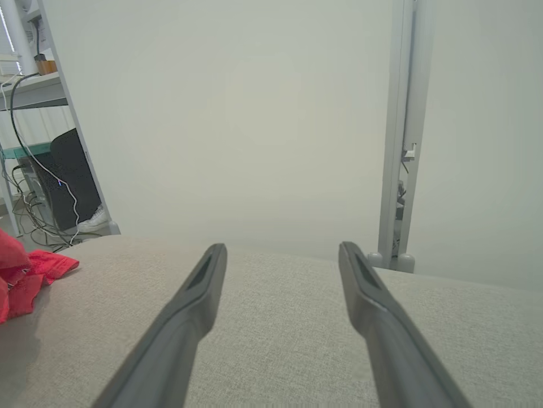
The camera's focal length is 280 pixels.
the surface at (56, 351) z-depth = 11.5 in
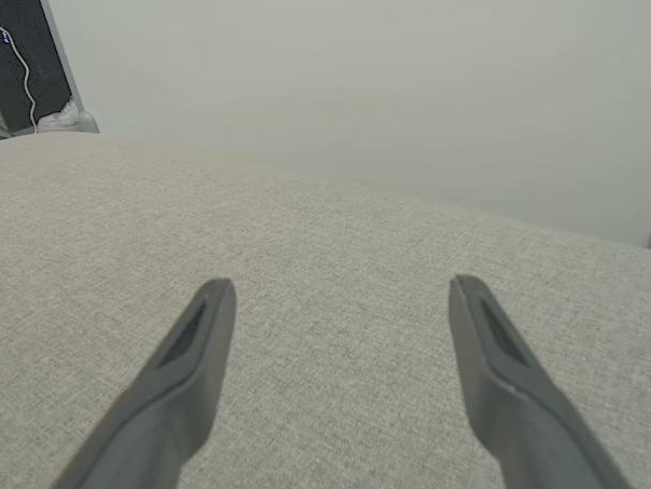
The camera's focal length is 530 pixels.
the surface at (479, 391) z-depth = 3.2 in
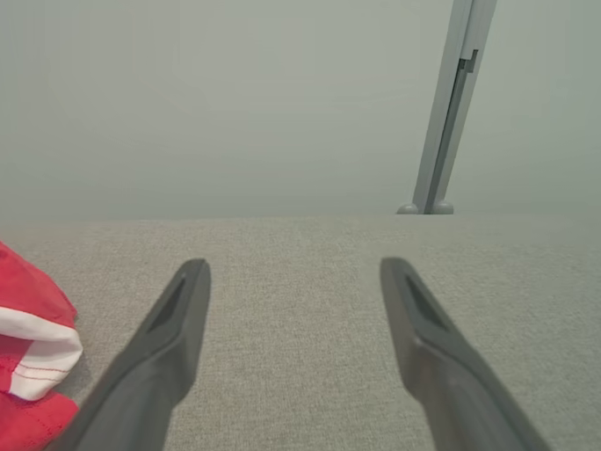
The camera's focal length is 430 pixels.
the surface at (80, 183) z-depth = 26.9 in
